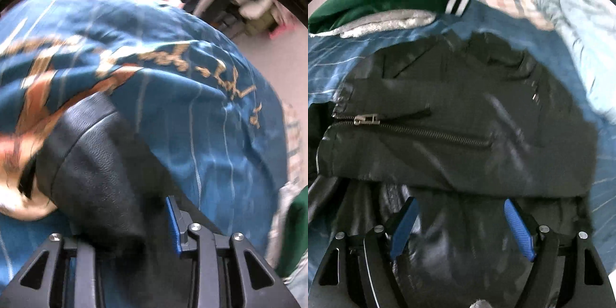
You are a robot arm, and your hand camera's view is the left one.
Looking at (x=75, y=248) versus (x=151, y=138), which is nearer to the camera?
(x=75, y=248)

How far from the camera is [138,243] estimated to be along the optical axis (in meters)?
0.072

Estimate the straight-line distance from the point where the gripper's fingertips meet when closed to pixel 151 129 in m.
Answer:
0.065

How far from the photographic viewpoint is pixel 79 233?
0.219ft

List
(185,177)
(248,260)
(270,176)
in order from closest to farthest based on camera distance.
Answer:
(248,260), (185,177), (270,176)

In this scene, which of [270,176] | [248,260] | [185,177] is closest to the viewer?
[248,260]

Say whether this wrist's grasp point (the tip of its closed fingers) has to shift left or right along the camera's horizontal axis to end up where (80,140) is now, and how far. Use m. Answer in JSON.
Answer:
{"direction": "left", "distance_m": 0.025}

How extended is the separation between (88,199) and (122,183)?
1.9 cm

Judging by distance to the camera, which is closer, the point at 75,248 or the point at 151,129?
the point at 75,248

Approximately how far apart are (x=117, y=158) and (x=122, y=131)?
1.6 centimetres

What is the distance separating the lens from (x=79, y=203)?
0.190 feet

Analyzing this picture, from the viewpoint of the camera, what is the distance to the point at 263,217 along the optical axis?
165 millimetres

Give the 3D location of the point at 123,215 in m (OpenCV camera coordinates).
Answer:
(-0.015, 0.030, 0.065)

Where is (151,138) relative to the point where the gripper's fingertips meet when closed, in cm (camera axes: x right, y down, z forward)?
(0.5, -5.6, 0.7)

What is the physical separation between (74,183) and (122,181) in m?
0.023

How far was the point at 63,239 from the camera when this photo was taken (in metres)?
0.059

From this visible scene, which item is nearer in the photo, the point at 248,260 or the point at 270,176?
the point at 248,260

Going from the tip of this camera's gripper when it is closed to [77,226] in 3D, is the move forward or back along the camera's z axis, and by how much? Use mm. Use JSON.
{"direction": "back", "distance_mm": 64}

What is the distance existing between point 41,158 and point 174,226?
0.083 m

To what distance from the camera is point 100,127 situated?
0.063m

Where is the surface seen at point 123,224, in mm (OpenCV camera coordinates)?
(-15, 35, 65)

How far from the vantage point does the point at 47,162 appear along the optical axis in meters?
0.056

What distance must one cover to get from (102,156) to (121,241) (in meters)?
0.046

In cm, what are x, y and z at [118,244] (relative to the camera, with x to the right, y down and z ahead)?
(-1.9, 4.9, 6.6)

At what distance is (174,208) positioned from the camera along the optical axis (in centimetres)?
9.3

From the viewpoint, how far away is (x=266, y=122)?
0.223 metres

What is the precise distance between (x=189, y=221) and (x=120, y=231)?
0.043 meters
